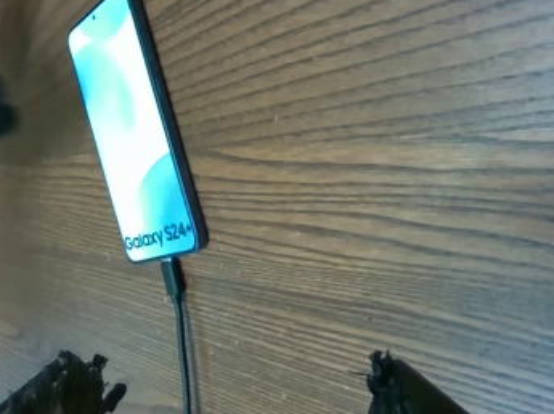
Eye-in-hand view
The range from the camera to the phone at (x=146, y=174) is 0.31 m.
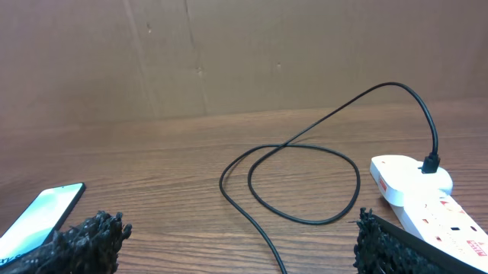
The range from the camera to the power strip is 0.26 m.
